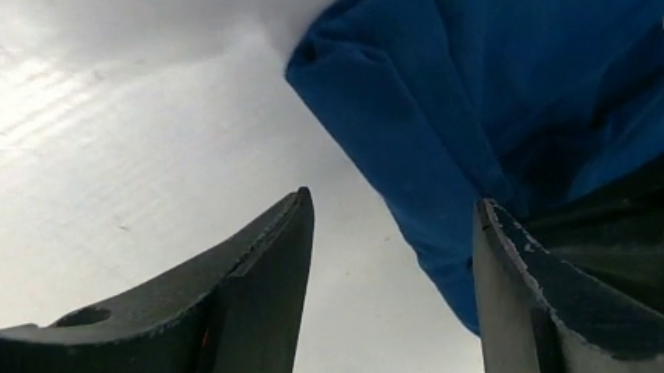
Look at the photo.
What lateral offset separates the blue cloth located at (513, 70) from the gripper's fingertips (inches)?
right by 1.7 in
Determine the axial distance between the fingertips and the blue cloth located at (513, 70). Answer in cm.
8.9 cm
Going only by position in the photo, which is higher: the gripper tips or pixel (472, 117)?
pixel (472, 117)
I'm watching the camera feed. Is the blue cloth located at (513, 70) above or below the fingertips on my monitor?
above
